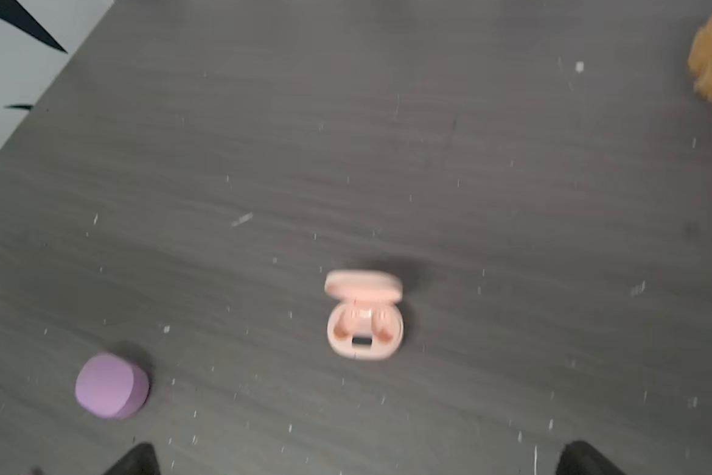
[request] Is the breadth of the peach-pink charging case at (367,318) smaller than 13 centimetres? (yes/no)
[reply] yes
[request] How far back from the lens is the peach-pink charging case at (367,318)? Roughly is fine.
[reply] about 12 inches
